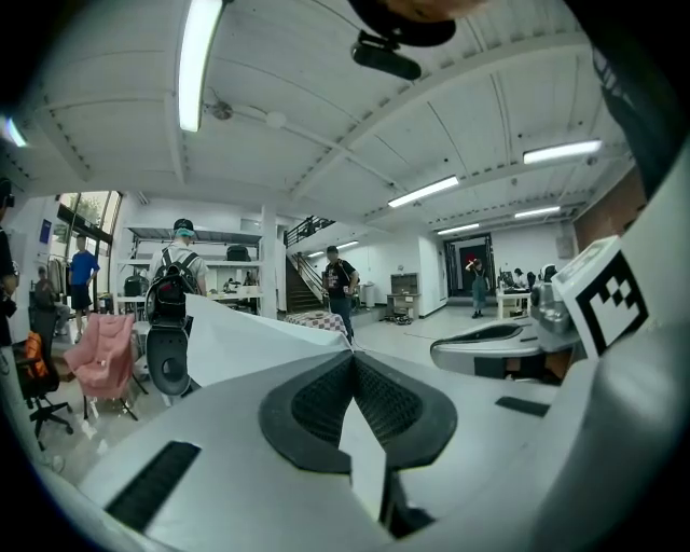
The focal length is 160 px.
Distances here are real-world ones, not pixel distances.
Going straight from point (x=331, y=202) to point (x=337, y=273) covers 5.9 feet.
Point (x=394, y=284) sits deeper in the scene than point (x=331, y=202), by 4.8 feet.
Relative to the camera, point (x=465, y=234) sits at a depth of 16.6 feet.
